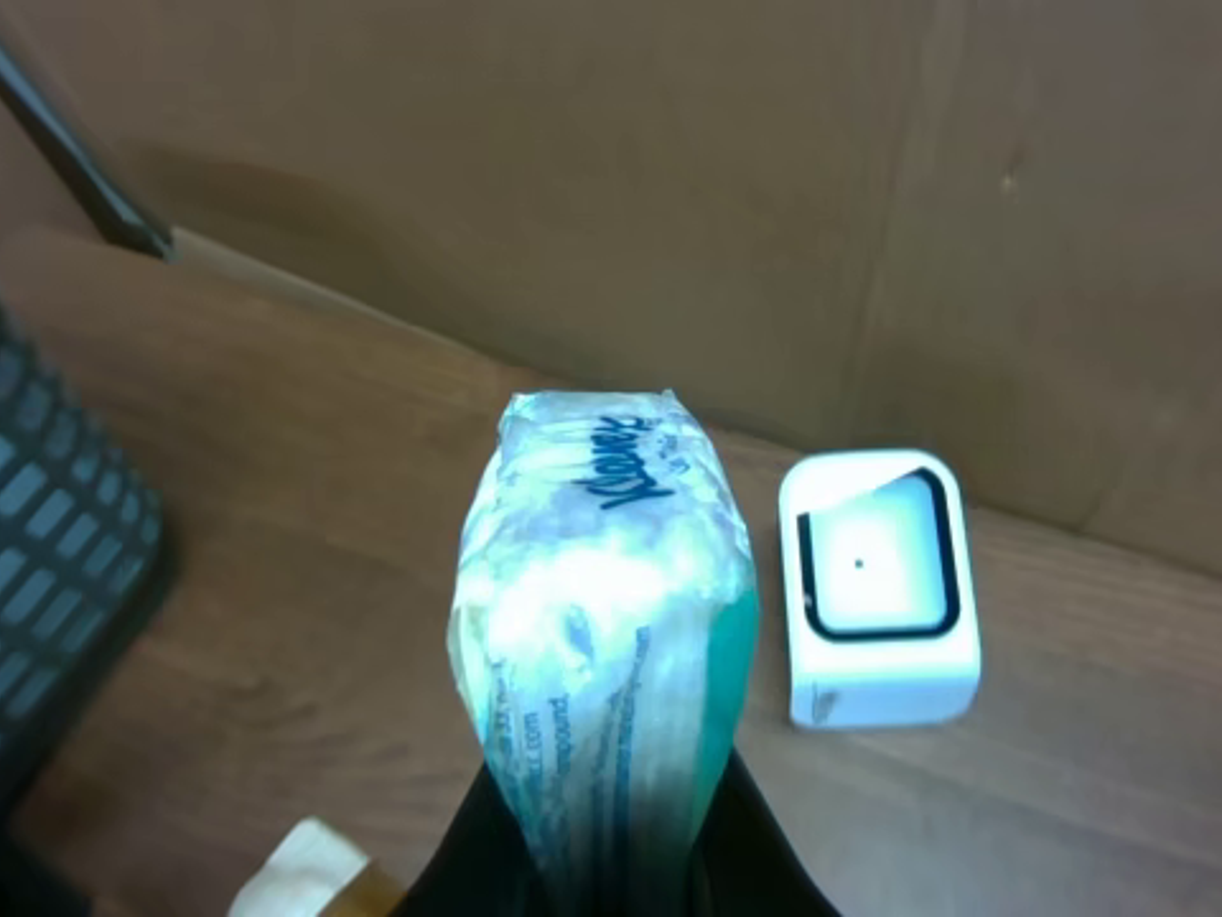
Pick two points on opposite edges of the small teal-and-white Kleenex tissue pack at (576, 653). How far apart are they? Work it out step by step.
True size ≈ 2.6 cm
Edges: (451, 653), (752, 653)
Size in pixels = 752 - 451 = 301 px
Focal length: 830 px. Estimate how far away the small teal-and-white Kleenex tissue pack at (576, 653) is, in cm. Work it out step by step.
Distance = focal length × true size / size in pixels = 830 × 2.6 / 301 = 7.2 cm
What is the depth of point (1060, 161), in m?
0.310
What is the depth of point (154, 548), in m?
0.476
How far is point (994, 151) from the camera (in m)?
0.320
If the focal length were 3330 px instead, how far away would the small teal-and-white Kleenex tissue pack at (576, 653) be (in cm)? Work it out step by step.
Distance = focal length × true size / size in pixels = 3330 × 2.6 / 301 = 28.8 cm
